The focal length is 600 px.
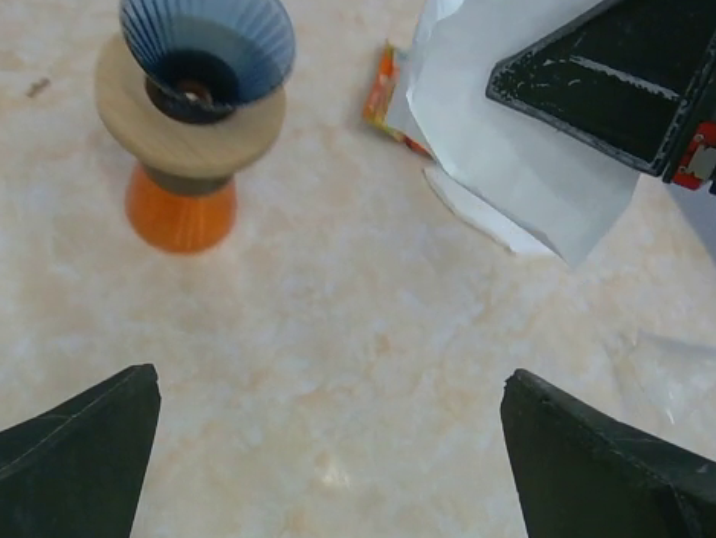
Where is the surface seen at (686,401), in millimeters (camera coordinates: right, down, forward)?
(319, 129, 590)

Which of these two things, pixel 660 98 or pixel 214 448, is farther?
pixel 214 448

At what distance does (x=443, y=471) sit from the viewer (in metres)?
0.473

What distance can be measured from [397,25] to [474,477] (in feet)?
1.614

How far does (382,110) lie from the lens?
585 mm

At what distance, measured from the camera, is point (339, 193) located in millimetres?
559

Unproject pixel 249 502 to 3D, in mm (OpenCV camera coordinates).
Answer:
(-78, 167, 413)

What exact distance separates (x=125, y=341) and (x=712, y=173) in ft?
1.259

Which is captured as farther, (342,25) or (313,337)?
(342,25)

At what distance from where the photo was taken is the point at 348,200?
0.559m

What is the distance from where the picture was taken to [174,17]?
355 mm

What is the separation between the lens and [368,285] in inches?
20.71

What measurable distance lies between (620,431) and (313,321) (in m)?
0.400

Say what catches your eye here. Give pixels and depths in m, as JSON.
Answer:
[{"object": "dripper", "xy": [209, 40], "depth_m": 0.378}]

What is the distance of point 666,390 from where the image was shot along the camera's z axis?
23.12 inches

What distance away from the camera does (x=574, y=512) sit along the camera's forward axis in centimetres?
10.4

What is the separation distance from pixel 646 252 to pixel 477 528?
0.370 meters

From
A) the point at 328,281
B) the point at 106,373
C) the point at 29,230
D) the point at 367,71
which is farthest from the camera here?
the point at 367,71
